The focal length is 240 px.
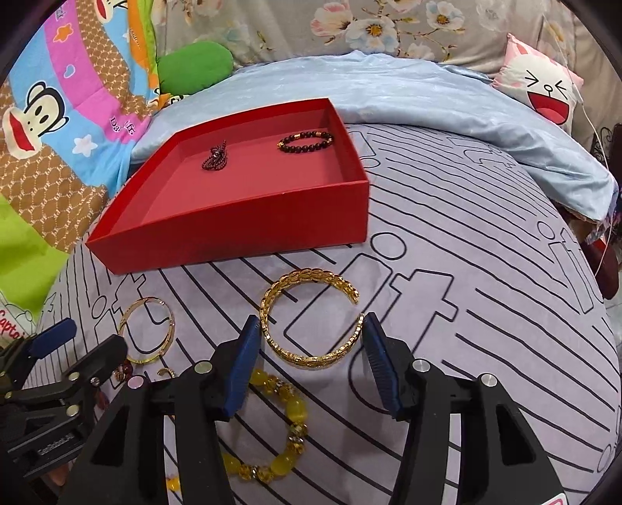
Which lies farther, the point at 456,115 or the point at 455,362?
the point at 456,115

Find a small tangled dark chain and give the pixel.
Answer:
(216, 157)

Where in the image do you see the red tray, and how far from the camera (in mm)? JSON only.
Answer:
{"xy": [241, 229], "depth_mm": 149}

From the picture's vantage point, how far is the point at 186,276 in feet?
0.56

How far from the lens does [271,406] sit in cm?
10.9

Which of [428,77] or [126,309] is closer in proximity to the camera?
[126,309]

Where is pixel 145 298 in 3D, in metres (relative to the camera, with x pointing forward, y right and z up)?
(0.161, -0.136, -0.030)

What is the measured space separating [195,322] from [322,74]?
653 millimetres

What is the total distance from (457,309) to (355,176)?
10.9 centimetres

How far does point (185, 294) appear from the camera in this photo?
15.9cm

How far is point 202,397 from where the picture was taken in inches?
2.43

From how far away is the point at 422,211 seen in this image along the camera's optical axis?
0.595 ft

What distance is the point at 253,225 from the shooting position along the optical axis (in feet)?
0.48

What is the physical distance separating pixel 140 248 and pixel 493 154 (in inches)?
17.20

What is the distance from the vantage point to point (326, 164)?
241mm

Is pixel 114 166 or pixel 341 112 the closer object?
pixel 341 112

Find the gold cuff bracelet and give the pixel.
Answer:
(311, 321)

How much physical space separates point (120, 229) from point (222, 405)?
236 mm

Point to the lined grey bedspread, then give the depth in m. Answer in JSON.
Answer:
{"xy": [486, 311], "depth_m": 0.121}

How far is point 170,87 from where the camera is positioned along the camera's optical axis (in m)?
0.62

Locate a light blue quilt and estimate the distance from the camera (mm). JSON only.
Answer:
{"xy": [428, 97], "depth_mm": 326}

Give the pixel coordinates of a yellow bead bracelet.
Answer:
(288,424)

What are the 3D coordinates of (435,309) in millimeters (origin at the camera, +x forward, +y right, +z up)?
(129, 74, -29)
